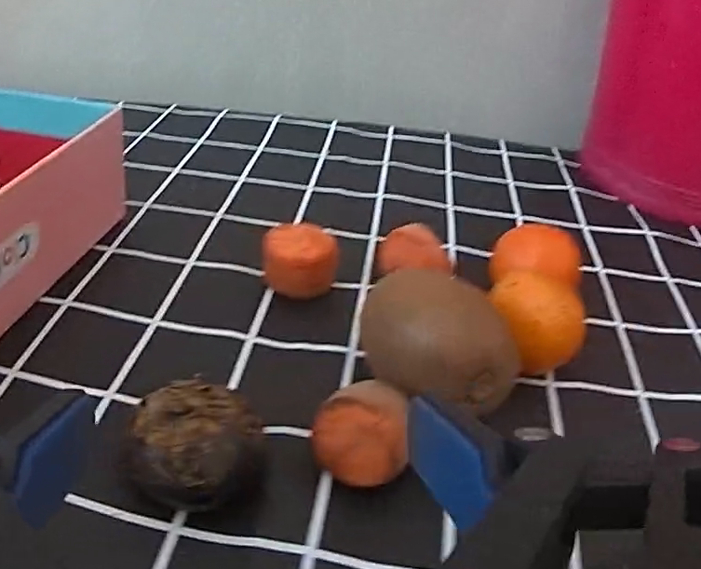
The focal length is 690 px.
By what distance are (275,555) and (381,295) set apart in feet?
0.300

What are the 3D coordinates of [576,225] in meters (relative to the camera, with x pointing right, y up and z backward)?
(0.126, 0.031, -0.372)

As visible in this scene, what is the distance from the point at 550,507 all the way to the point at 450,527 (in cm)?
12.7

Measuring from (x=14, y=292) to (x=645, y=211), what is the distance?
35.0 cm

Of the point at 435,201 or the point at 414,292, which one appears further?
the point at 435,201

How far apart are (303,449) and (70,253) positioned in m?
0.140

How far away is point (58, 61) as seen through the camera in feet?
1.670

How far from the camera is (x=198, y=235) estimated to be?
0.326 meters

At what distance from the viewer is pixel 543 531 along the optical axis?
0.072 meters

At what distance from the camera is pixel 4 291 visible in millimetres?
234

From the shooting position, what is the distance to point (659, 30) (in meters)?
0.363

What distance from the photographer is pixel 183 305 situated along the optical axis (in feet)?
0.906

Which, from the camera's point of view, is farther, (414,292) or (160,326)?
(160,326)

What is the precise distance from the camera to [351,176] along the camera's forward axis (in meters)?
0.399

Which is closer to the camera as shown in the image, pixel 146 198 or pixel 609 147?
pixel 146 198

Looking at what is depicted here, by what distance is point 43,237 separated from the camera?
0.255m

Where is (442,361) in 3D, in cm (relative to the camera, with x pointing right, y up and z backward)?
(2.8, -2.3, -20.8)

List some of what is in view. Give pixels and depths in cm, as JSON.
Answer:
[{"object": "small orange fruit", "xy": [362, 432], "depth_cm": 19.3}, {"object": "dark wrinkled fruit", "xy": [194, 444], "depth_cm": 18.4}, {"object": "kiwi", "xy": [438, 337], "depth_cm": 21.1}]
